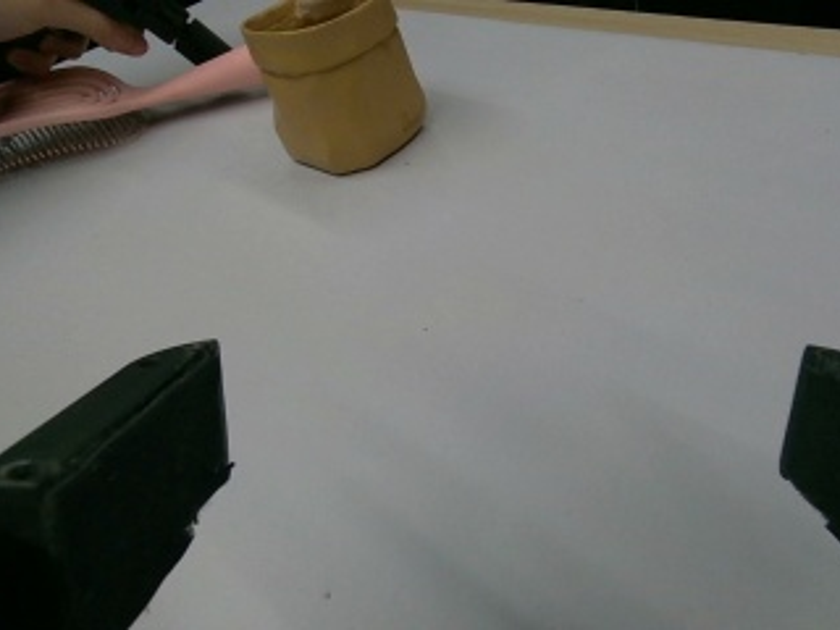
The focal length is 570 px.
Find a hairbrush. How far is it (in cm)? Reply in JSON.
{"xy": [61, 114], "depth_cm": 37.1}
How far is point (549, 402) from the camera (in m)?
0.19
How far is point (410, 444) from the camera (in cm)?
18.6
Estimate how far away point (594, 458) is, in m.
0.17
